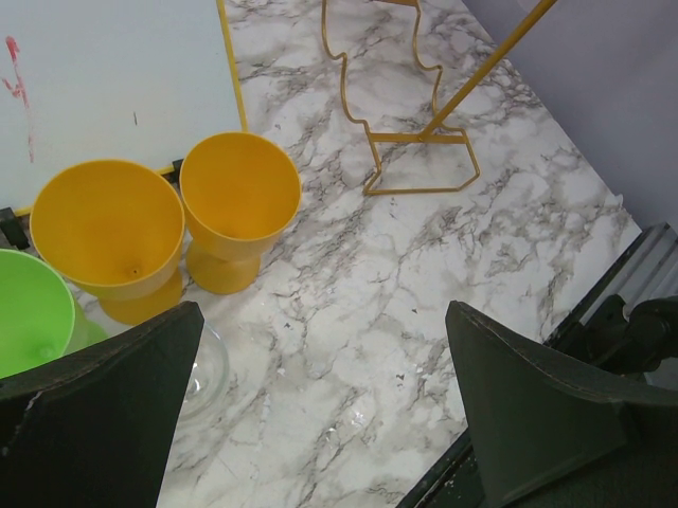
Q1. If you counted objects on each side of the photo's vertical midline, which side's count, left or right, would include the green cup at pixel (46, 327)?
A1. left

Q2. If y grows downward from the top of the photo, does the green cup at pixel (46, 327) have a bigger y than the yellow cup at pixel (241, 184)?
A2. yes

Q3. Sorting the green cup at pixel (46, 327) and the yellow cup at pixel (241, 184) by pixel x in ascending order, which comes first, the green cup at pixel (46, 327) or the yellow cup at pixel (241, 184)?
A3. the green cup

